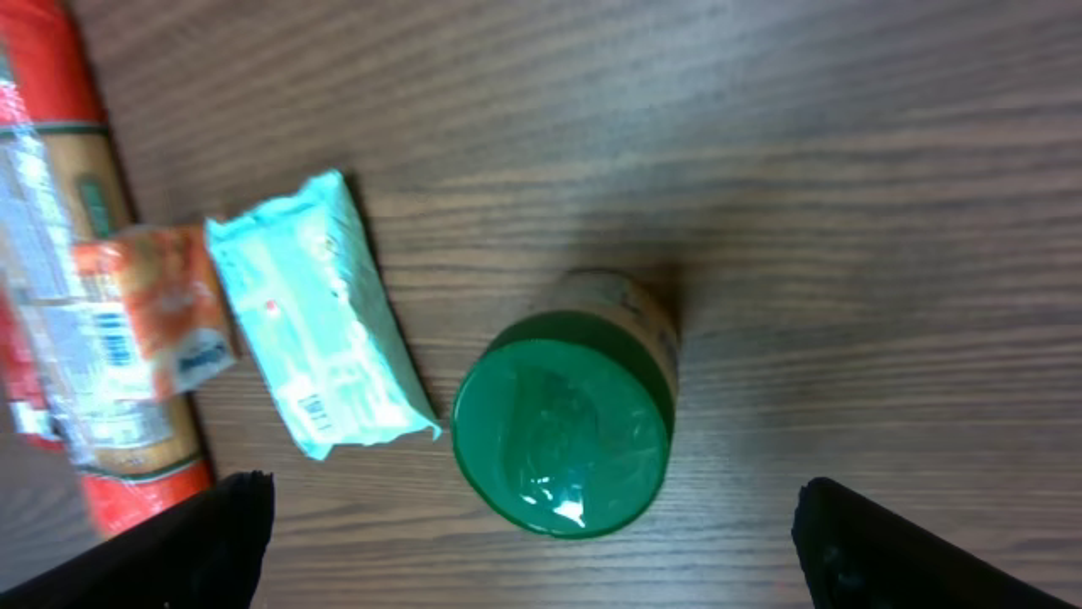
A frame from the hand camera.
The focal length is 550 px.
[request] If you were moving the teal plastic tissue pack located at (291, 256) instead, would you move it left or right, as the camera sees it, to put it dead centre?
[reply] right
[request] In standard image coordinates, where y grows downward, which of the green-lidded jar located at (565, 403) or the teal plastic tissue pack located at (291, 256) has the larger y value?
[reply] the green-lidded jar
[request] If the green-lidded jar located at (565, 403) is handed over to where the teal plastic tissue pack located at (291, 256) sits, which way does it travel in the image, right or left?
[reply] left
[request] In a depth map where nearer surfaces are rendered brighter, which of the green-lidded jar located at (565, 403) or the teal plastic tissue pack located at (291, 256) would appear darker?
[reply] the teal plastic tissue pack
[request] If the camera faces along -z, as in OpenGL, which would have the smaller z coordinate, the teal plastic tissue pack located at (291, 256) or the green-lidded jar located at (565, 403)?
[reply] the teal plastic tissue pack
